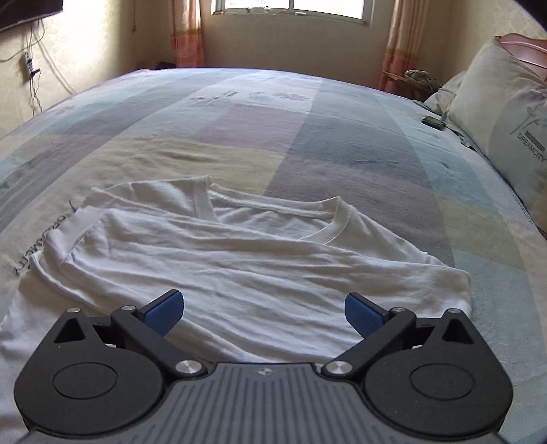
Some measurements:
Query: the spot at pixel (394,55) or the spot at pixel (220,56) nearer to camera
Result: The spot at pixel (394,55).
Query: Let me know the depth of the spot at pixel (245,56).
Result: Approx. 1.831 metres.
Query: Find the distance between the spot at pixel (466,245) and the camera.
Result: Approx. 0.246 metres.
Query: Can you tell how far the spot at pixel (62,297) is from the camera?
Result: Approx. 0.165 metres.
